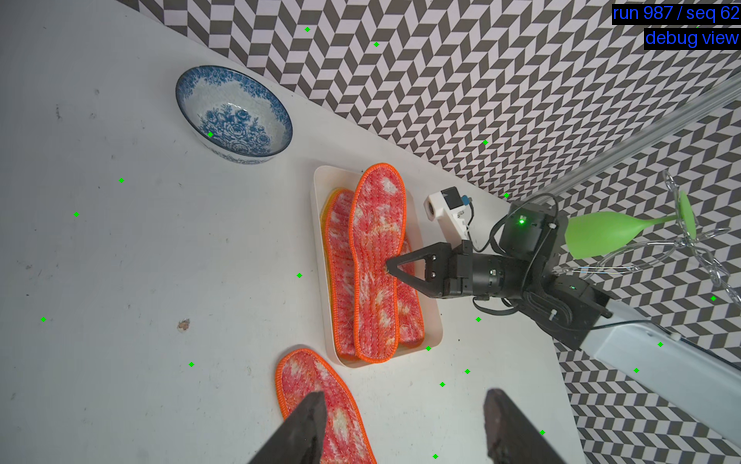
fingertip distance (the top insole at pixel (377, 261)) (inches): 10.7
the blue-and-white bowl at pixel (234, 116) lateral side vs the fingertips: left
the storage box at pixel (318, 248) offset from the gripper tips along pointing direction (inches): 10.7
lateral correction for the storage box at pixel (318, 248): left
